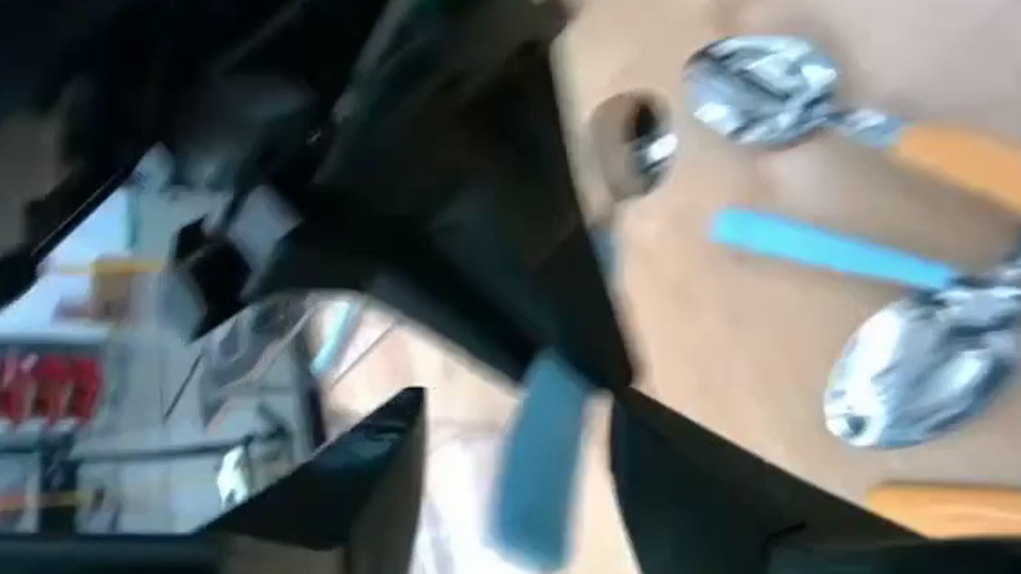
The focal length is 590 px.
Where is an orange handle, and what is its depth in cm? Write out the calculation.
Pixel: (991, 165)
Opposite edges: (965, 187), (982, 137)
Size in the image = sqrt((982 - 965)^2 + (187 - 137)^2) = 53 px
Real size: about 1.7 cm
Depth = focal length * real size / size in the image = 590 * 1.7 / 53 = 18.9 cm
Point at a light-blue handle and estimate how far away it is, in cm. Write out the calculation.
Pixel: (764, 234)
Opposite edges: (713, 221), (950, 280)
Size in the image = sqrt((950 - 713)^2 + (280 - 221)^2) = 244 px
Real size: about 9.1 cm
Depth = focal length * real size / size in the image = 590 * 9.1 / 244 = 22.0 cm
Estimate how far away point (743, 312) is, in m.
0.250
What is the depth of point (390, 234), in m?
0.126
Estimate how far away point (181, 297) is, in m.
0.151
